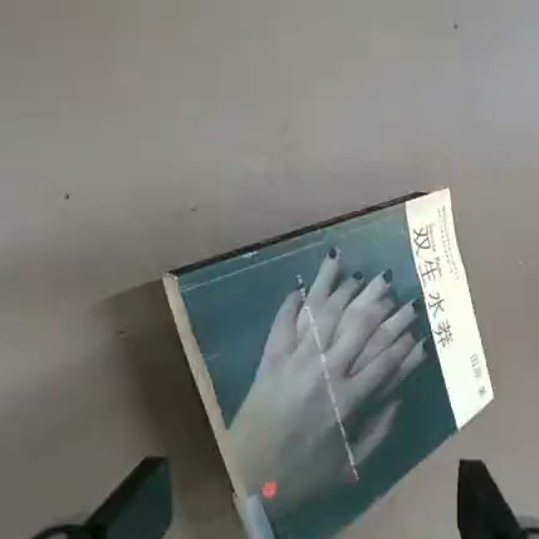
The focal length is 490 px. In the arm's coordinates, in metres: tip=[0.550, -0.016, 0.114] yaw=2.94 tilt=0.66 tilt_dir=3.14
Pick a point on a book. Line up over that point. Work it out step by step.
Book: pixel (329, 378)
Going straight down, the gripper lands at: (218, 418)
Error right in the image ~ 0.067 m
Error up in the image ~ 0.012 m
Image right, in the arm's axes = (cos(yaw), sin(yaw)) = (cos(2.94), sin(2.94)) = (-0.980, 0.200)
Image up, in the arm's axes = (-sin(yaw), cos(yaw)) = (-0.200, -0.980)
Move = error right * image right + error up * image up = 0.067 * (-0.980, 0.200) + 0.012 * (-0.200, -0.980) = (-0.068, 0.002) m
Goal = tip + move = (0.550, -0.016) + (-0.068, 0.002) = (0.482, -0.014) m
Length of the move = sqrt((-0.068)**2 + 0.002**2) = 0.068 m
Already lined up (within 0.02 m)? 0.068 >= 0.02, so no
